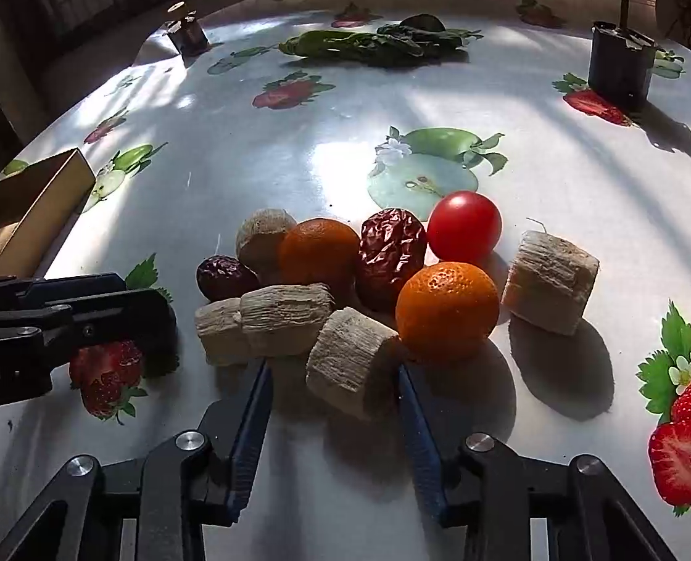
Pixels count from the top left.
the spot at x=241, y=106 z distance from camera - 30.9 cm
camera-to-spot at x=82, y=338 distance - 11.5 cm
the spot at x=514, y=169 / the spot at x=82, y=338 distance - 22.4 cm
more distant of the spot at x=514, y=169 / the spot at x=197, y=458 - the spot at x=514, y=169
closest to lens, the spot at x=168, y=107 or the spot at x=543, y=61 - the spot at x=543, y=61
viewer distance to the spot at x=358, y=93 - 28.0 cm
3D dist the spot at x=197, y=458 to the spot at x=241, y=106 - 31.4 cm
